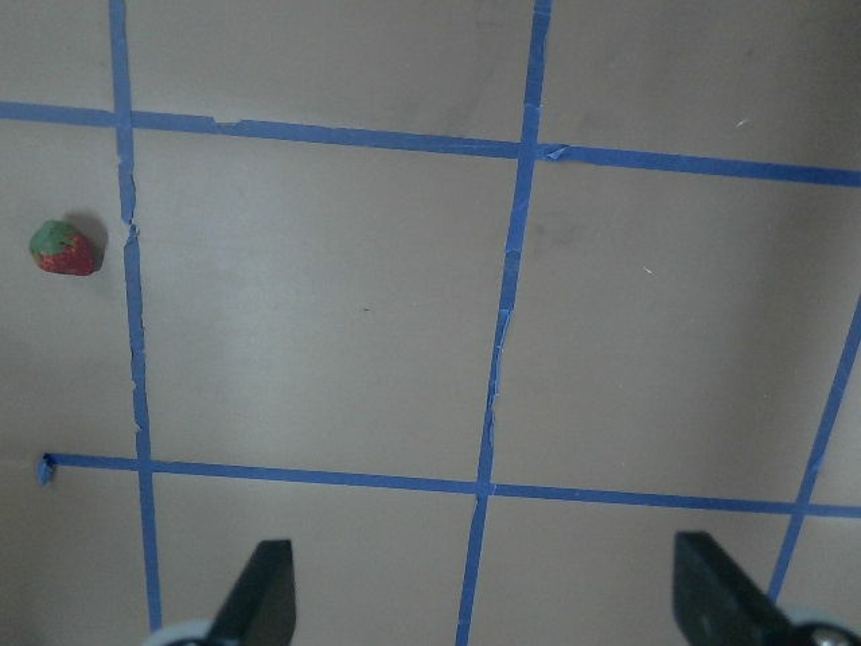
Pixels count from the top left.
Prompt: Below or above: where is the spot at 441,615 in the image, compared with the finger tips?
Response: Below

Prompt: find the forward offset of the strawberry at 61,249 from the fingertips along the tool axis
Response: Roughly 21.4 centimeters

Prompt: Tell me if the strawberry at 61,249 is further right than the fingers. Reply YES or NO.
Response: NO

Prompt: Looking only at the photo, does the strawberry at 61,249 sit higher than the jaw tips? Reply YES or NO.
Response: YES

